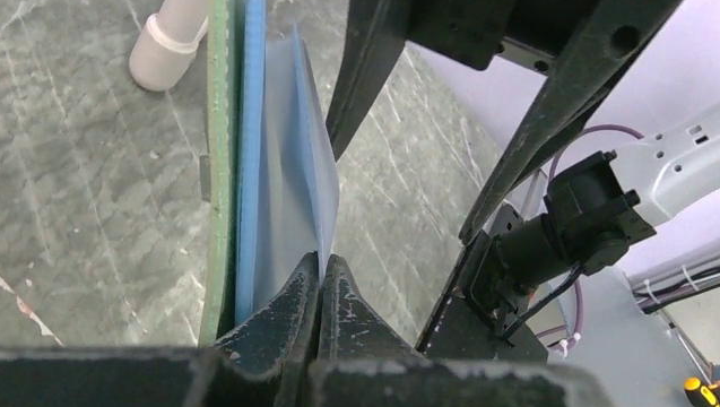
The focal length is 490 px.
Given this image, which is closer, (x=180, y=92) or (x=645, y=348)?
(x=180, y=92)

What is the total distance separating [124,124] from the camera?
306mm

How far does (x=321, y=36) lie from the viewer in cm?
53.6

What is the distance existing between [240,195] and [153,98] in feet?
0.868

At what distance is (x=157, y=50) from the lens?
30.4 centimetres

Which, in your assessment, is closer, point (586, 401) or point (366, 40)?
point (586, 401)

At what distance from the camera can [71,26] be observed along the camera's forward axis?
0.319 meters

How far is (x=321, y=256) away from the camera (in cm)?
13.5

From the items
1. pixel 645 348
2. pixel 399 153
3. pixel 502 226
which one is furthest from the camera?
pixel 645 348

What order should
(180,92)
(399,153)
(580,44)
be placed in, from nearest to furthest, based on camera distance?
1. (580,44)
2. (180,92)
3. (399,153)

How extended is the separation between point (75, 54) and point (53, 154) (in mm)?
83

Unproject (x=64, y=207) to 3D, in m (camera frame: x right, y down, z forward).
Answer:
(-0.157, 0.002, 0.254)

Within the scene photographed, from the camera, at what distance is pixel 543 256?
0.472m

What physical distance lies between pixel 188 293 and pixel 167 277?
0.014 m

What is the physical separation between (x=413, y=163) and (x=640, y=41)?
376mm

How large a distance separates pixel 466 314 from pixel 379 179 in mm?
146

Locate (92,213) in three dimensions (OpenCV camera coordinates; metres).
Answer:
(-0.147, 0.005, 0.262)

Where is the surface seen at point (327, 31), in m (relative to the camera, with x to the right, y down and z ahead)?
(-0.037, -0.195, 0.552)

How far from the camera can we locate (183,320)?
26.6 cm

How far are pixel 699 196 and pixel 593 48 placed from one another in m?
0.312

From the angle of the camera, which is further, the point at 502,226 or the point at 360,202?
the point at 502,226

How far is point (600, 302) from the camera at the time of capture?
2.132 ft

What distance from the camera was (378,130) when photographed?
20.02 inches
